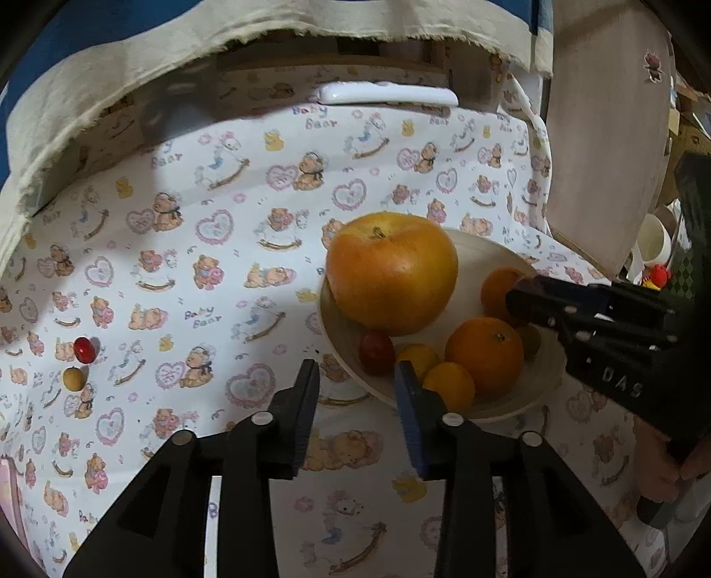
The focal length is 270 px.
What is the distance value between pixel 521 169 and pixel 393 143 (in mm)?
242

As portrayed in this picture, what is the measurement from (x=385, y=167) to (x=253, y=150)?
0.131 metres

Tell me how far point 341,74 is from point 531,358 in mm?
381

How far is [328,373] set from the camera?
0.177 m

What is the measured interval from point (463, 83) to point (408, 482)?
417mm

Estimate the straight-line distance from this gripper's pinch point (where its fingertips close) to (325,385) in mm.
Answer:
49

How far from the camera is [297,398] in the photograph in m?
0.087

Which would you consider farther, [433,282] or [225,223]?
[225,223]

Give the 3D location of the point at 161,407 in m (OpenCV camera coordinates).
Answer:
(-0.139, 0.080, 0.149)

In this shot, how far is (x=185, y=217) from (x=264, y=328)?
0.394 feet

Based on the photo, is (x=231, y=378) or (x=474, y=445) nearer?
(x=474, y=445)

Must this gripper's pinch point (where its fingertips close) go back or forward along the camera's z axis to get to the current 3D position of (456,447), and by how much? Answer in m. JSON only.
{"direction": "back", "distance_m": 0.066}

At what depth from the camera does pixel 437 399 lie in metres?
0.088

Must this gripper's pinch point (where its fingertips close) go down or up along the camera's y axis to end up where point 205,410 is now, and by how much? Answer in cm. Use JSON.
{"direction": "down", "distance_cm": 4.2}

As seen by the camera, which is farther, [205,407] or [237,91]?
[237,91]

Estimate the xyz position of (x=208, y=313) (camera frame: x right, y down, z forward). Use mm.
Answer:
(-128, 15, 217)

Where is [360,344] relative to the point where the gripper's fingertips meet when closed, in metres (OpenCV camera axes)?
(0.004, -0.006, 0.031)

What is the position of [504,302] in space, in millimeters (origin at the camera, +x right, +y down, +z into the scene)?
(108, 4, 176)

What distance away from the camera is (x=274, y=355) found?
0.613 ft

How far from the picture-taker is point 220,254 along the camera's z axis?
232mm

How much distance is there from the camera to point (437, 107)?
0.230 meters

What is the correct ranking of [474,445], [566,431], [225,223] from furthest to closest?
1. [225,223]
2. [566,431]
3. [474,445]

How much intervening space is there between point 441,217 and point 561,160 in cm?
23.3

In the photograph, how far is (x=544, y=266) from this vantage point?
0.282 m

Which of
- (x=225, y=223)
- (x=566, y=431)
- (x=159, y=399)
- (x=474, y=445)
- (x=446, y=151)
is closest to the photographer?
(x=474, y=445)

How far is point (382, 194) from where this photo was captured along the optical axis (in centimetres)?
27.1

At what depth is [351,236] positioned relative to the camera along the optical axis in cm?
15.9
